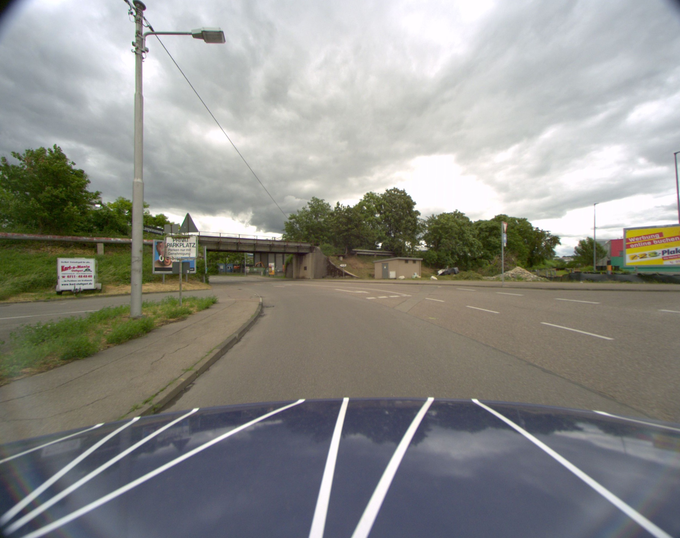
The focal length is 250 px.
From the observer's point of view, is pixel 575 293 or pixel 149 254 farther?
pixel 149 254

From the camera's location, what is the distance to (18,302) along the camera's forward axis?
44.1ft

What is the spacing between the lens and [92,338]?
562 centimetres

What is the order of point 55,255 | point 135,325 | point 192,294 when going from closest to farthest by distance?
1. point 135,325
2. point 192,294
3. point 55,255

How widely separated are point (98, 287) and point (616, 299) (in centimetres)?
2858

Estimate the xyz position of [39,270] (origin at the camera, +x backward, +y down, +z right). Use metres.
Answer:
(-18.54, 0.10, -21.38)

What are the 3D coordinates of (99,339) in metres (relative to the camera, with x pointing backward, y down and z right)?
(-5.43, 1.49, -5.05)

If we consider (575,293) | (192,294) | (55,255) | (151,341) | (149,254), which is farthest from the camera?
(149,254)

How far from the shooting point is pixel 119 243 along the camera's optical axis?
79.4 feet

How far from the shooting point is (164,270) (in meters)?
21.8

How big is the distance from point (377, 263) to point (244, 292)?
21859mm

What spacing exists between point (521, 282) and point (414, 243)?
26980 mm

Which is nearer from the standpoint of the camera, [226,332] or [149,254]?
[226,332]

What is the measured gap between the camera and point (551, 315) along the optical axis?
7.38m

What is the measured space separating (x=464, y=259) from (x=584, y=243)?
73.4ft

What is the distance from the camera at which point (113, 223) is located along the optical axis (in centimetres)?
3161

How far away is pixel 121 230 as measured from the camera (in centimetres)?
3237

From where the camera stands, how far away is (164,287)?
20.9m

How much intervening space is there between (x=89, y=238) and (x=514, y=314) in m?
31.8

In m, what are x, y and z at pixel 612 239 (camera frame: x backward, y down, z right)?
(-43.15, -5.29, 48.49)

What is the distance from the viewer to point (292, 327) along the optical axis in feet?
25.7

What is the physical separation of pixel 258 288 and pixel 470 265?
55.2 metres
